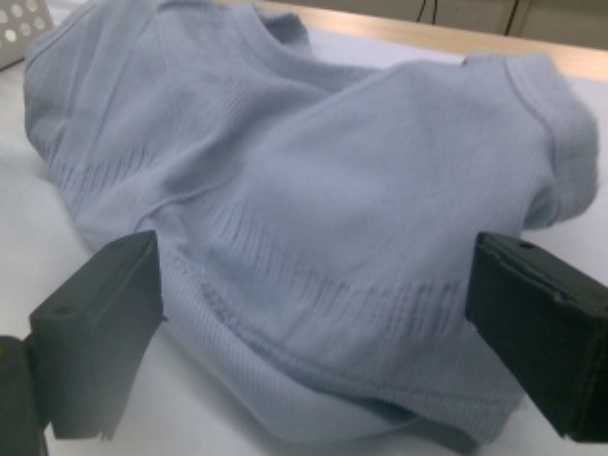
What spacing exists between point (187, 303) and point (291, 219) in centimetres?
4.6

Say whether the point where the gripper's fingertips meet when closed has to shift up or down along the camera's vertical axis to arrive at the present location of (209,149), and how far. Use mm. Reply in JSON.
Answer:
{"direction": "up", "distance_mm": 40}

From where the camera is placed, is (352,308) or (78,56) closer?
(352,308)

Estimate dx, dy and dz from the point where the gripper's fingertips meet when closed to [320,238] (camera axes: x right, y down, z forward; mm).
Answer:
(4, -3, 27)

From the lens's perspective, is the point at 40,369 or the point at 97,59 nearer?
the point at 40,369

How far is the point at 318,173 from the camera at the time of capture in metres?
0.156

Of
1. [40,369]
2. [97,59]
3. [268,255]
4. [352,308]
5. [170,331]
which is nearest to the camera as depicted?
[40,369]

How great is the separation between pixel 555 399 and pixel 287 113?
152 millimetres

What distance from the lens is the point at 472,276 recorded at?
0.302ft

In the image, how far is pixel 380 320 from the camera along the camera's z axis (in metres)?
0.124

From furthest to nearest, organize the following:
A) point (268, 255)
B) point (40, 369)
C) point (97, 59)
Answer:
point (97, 59) > point (268, 255) > point (40, 369)

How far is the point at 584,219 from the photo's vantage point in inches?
8.30

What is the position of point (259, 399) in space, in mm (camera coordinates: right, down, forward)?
(-14, 54, 130)

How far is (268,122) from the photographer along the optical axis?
0.186 m

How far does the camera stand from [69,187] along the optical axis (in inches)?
8.05

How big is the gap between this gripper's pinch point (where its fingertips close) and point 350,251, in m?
0.024

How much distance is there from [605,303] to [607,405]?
0.61 inches

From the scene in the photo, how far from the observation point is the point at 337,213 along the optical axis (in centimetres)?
14.5

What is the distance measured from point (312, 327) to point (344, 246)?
0.032 m

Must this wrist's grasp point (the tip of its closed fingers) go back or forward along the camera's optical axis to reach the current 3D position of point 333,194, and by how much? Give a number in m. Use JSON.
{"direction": "forward", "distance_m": 0.036}

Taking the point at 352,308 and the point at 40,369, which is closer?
the point at 40,369

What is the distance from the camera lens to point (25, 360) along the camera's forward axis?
2.32 inches

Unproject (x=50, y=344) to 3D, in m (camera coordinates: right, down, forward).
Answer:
(-0.040, 0.018, 0.062)

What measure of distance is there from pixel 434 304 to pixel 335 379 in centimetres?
3.5

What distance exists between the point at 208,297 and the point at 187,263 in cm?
2.3

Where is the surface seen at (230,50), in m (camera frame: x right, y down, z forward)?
(-0.037, -0.089, 0.203)

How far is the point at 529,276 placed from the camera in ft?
0.250
